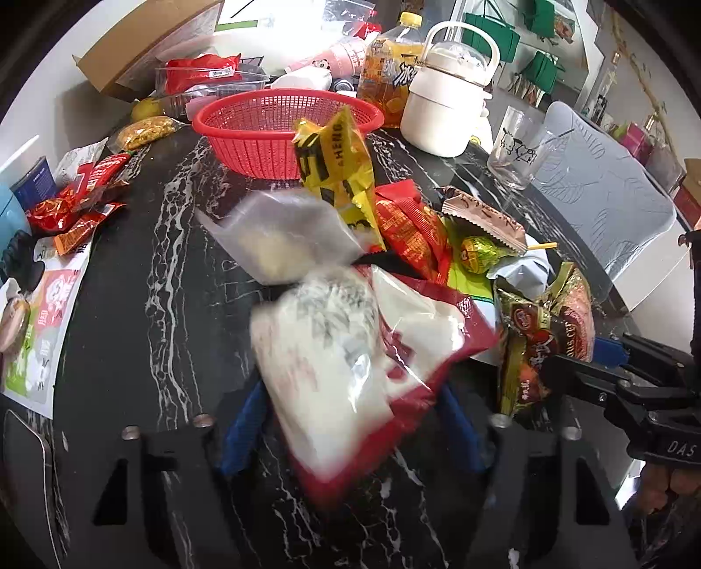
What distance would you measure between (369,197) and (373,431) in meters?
0.102

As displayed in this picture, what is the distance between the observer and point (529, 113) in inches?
51.30

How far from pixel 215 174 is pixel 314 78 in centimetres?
27.2

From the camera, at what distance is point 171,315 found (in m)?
0.129

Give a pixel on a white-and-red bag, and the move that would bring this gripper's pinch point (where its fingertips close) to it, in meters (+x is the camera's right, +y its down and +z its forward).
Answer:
(351,363), offset (0.001, -0.014, -0.049)

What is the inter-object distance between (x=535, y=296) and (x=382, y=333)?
143 millimetres

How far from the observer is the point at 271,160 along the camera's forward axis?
6.88 inches

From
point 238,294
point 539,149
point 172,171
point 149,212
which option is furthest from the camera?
point 539,149

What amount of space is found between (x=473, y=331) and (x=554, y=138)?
0.348 m

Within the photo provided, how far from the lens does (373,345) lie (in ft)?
0.284

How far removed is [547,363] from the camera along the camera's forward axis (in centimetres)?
10.4

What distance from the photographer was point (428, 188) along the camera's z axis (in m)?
0.252

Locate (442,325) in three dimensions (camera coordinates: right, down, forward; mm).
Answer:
(34, 11, 93)

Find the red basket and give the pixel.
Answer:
(281, 127)

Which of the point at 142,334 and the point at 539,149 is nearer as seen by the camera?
the point at 142,334

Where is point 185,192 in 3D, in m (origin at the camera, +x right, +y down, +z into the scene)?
(-0.143, -0.091, 0.192)

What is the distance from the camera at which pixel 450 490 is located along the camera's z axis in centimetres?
10.0

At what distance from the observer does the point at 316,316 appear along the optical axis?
8.8cm

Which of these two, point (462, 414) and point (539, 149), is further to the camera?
point (539, 149)
